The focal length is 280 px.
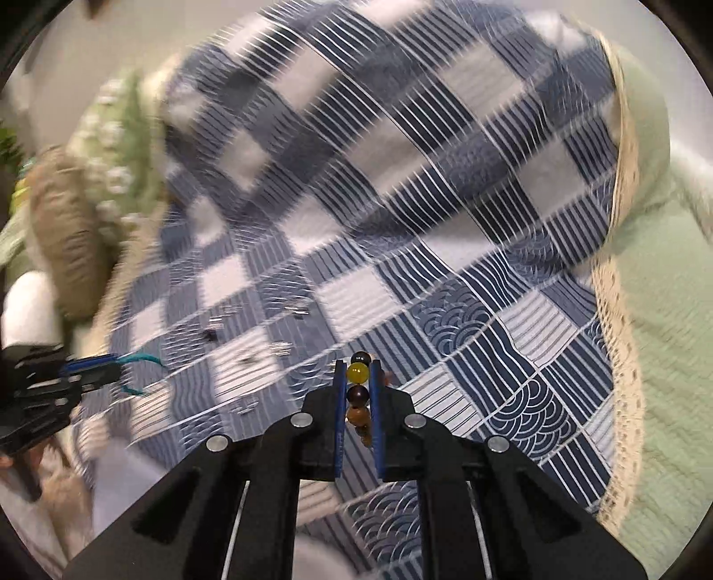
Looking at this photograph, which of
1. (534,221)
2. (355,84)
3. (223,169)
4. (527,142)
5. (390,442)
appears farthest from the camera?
(223,169)

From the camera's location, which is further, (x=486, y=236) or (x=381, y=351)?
(x=486, y=236)

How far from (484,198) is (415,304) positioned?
146 mm

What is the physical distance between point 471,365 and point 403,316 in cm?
8.9

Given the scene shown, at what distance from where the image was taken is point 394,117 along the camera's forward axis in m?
0.25

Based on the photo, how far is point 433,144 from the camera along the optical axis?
0.856 feet

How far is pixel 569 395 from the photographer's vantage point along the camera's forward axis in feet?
0.59

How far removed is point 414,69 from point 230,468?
1.107 feet

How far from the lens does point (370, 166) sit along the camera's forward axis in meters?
0.30

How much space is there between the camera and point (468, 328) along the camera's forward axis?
0.26m

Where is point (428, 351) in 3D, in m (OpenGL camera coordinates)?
(0.073, -0.054, -0.261)

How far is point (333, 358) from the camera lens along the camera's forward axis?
0.891 feet

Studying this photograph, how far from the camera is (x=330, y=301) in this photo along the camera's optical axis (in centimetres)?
31.1

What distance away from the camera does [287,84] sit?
250 mm

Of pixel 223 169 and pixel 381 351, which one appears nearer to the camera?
pixel 381 351

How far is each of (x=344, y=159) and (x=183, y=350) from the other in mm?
314

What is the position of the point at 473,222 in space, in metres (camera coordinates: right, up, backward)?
(0.144, 0.090, -0.301)
